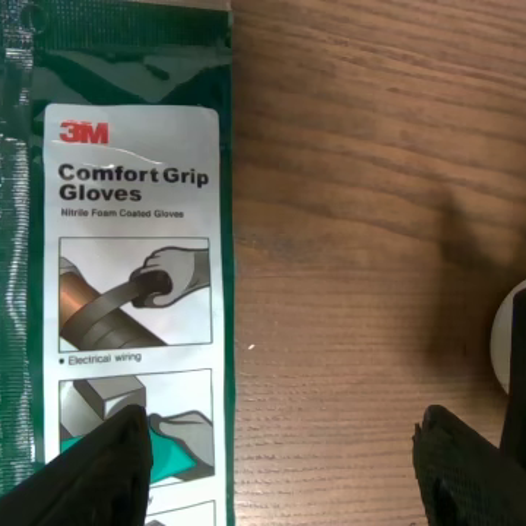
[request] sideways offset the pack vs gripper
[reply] left by 0.085 meters
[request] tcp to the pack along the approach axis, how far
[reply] about 0.070 meters
